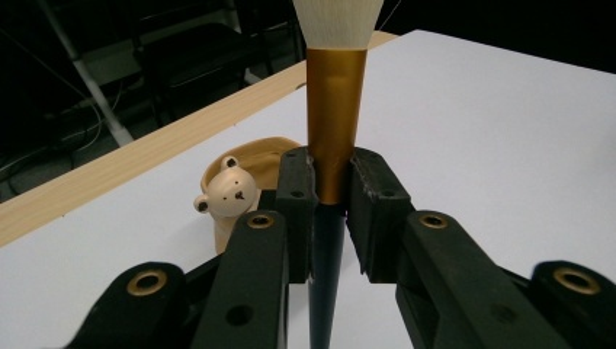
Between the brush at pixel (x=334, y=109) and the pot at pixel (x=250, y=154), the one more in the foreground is the brush.
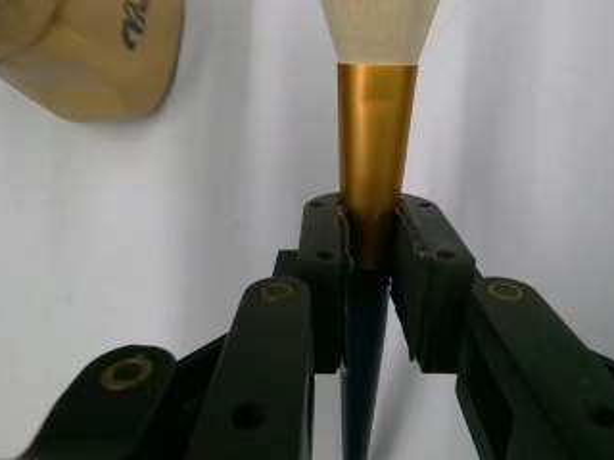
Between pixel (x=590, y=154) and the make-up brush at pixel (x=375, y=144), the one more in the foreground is the make-up brush at pixel (x=375, y=144).
